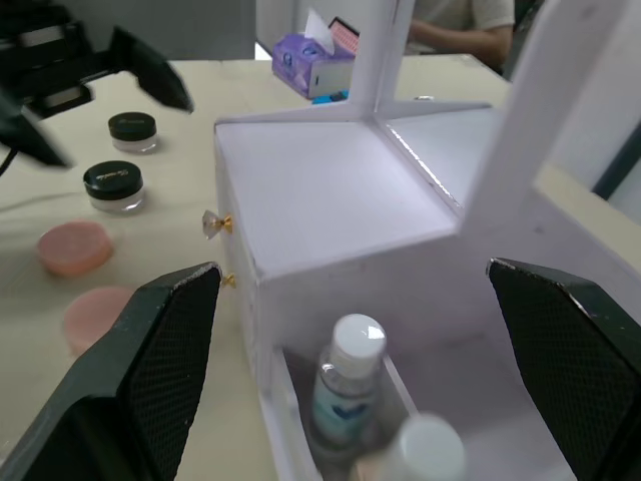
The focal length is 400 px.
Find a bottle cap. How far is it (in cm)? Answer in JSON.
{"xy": [359, 340], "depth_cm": 17.5}
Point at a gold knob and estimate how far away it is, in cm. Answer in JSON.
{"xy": [214, 222], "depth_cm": 25.6}
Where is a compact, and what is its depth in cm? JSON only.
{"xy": [114, 180], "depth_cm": 38.3}
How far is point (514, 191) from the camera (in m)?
0.203
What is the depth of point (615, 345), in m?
0.062
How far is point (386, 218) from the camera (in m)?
0.233
